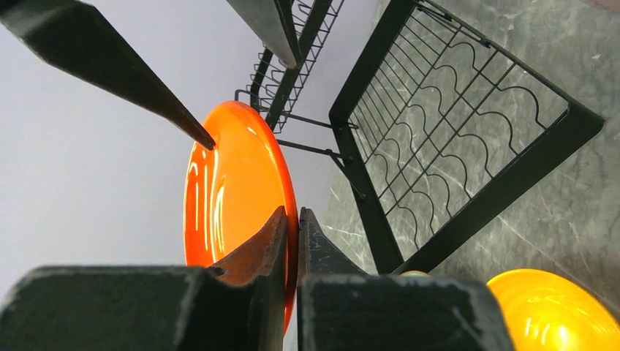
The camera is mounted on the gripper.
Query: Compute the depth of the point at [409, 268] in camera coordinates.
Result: roughly 39.5 cm
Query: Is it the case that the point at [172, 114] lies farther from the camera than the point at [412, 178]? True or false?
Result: false
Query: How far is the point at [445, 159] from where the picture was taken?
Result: roughly 42.9 cm
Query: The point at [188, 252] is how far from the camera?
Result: roughly 23.6 cm
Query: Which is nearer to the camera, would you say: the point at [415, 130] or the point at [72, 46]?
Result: the point at [72, 46]
